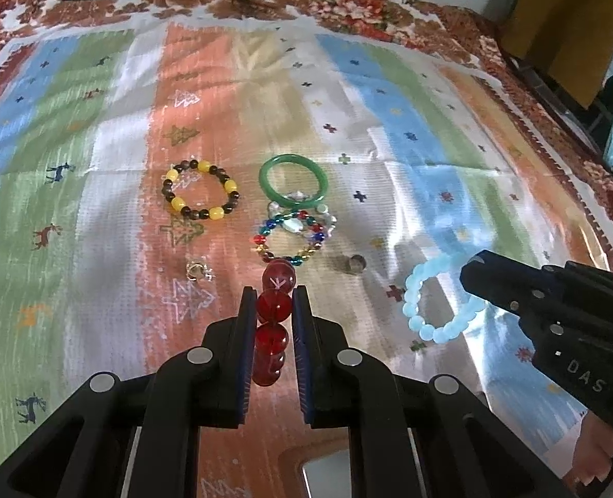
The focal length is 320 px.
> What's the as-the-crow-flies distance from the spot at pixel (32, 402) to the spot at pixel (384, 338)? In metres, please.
0.304
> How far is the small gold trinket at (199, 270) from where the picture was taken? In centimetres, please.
26.1
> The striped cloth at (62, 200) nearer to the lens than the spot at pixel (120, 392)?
no
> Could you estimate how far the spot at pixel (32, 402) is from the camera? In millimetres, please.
153
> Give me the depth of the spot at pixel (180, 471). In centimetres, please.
4.4
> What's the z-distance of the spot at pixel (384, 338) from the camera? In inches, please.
10.7
